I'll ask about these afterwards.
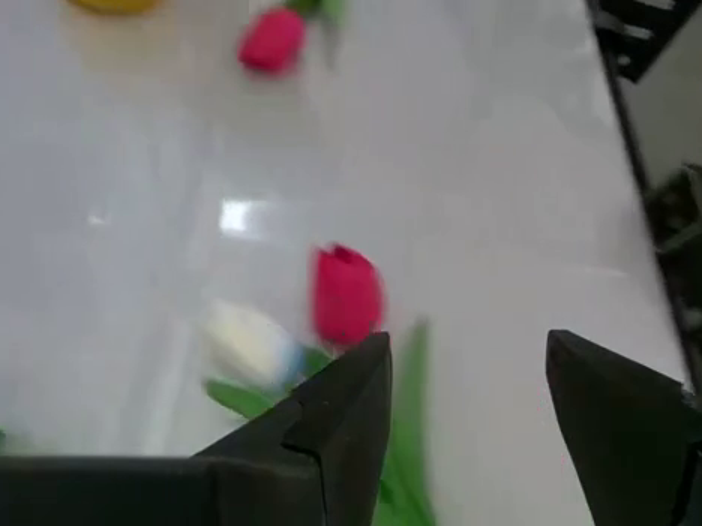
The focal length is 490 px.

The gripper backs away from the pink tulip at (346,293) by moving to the right.
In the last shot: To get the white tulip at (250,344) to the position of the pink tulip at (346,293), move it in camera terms 3.7 centimeters right, 2.0 centimeters up and 1.9 centimeters forward.
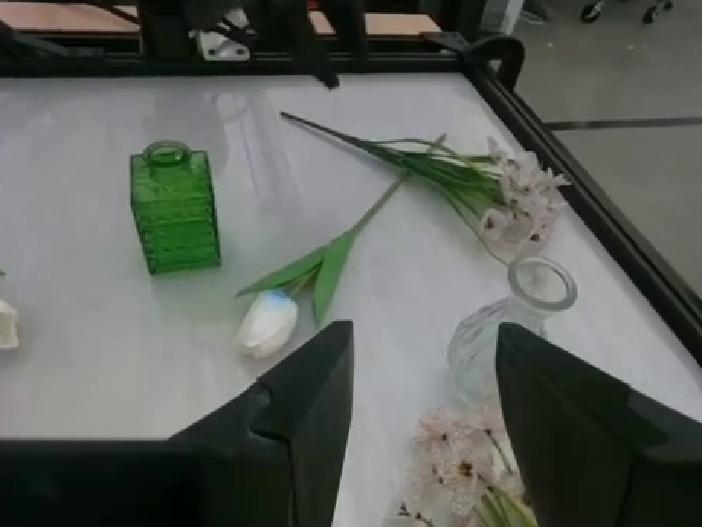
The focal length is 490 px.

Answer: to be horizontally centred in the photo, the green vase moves right.
